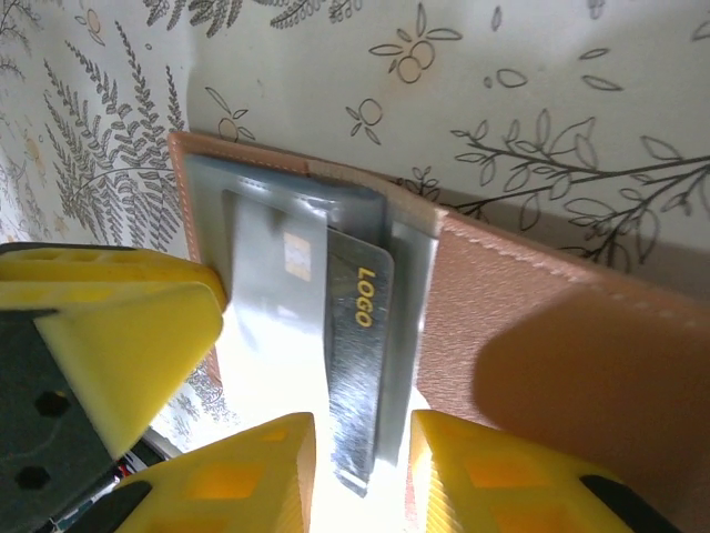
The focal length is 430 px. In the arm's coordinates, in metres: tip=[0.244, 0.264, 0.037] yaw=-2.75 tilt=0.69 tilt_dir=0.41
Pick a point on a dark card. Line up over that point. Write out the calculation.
Dark card: at (362, 345)
Spot straight below the gripper: (397, 398)
Offset right in the picture ≈ -0.008 m
Offset up in the picture ≈ 0.013 m
Picture right, in the arm's axes = (cos(yaw), sin(yaw)) = (cos(-2.75), sin(-2.75)) = (-0.924, -0.382)
Picture up, in the arm's axes = (-sin(yaw), cos(yaw)) = (0.382, -0.924)
Move = offset right × picture right + offset up × picture up = -0.008 × (-0.924, -0.382) + 0.013 × (0.382, -0.924) = (0.012, -0.009) m
New position = tip + move = (0.244, 0.264) + (0.012, -0.009) = (0.256, 0.255) m
Distance to move = √(0.012² + (-0.009)²) = 0.015 m
Lined up before the move (within 0.02 m)? 0.015 < 0.02, so yes
